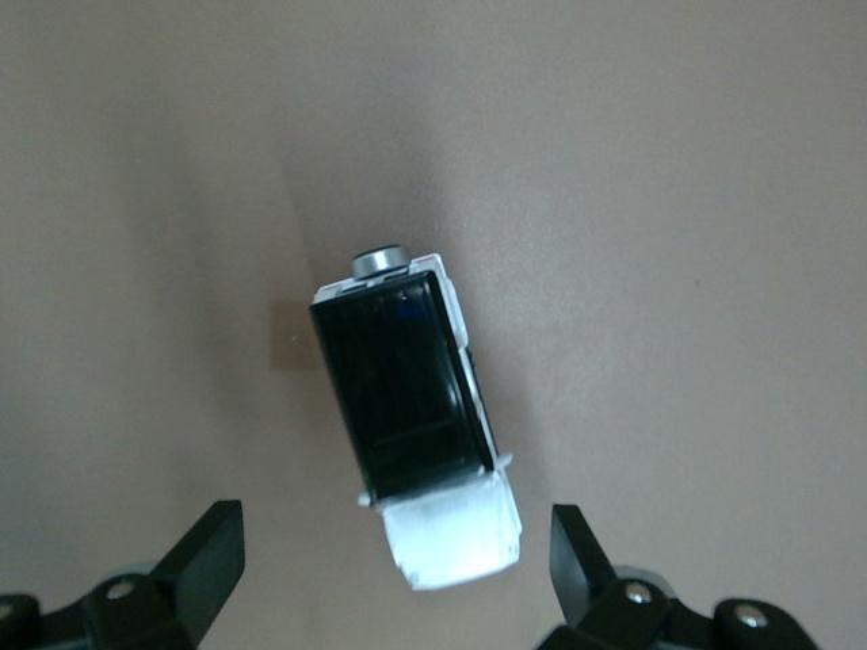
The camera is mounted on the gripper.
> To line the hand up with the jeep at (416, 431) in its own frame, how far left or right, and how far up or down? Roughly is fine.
Right 4 mm, up 25 mm.
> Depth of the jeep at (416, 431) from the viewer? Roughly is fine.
171 mm.
